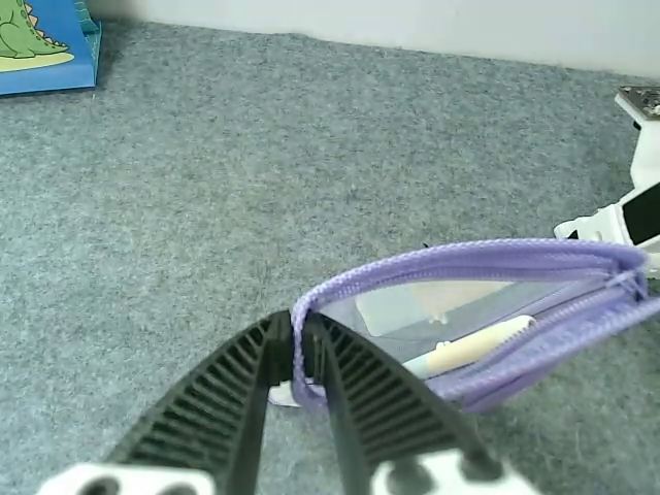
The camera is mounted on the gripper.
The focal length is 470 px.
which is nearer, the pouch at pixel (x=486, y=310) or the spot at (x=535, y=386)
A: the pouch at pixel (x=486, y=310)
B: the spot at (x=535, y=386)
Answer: A: the pouch at pixel (x=486, y=310)
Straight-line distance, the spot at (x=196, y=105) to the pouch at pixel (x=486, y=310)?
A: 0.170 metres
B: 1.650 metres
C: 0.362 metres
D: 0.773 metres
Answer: C: 0.362 metres
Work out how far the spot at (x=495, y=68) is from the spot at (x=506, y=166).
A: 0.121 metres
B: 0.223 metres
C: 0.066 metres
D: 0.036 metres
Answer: A: 0.121 metres
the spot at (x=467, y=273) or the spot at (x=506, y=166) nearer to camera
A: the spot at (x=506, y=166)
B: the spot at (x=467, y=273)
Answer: B: the spot at (x=467, y=273)
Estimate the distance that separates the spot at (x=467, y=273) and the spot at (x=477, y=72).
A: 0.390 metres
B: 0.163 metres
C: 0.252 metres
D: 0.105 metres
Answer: A: 0.390 metres
